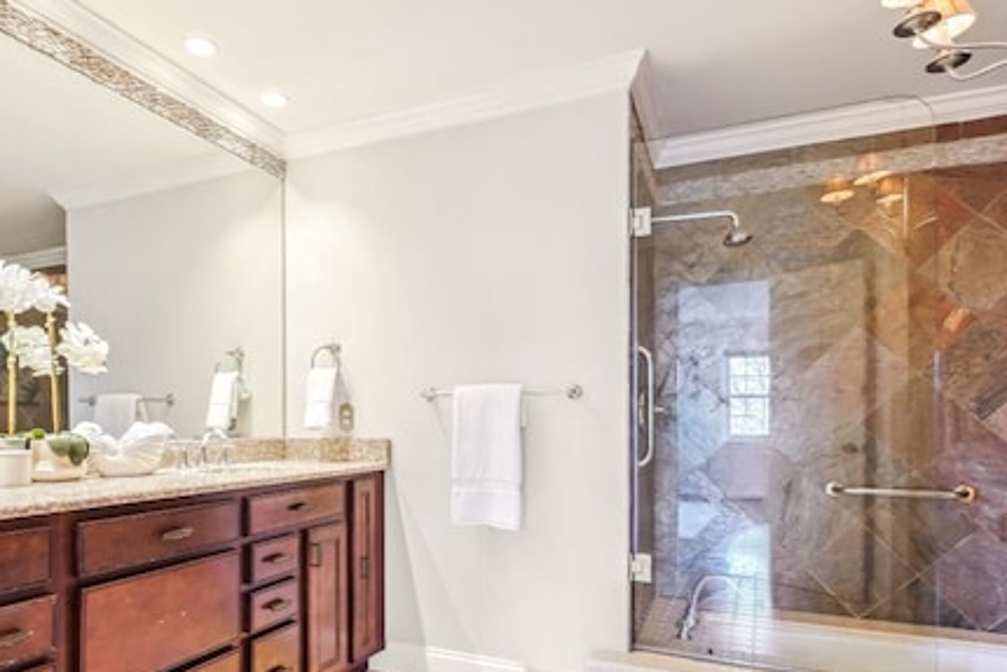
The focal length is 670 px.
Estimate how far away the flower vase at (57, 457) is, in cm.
200.4
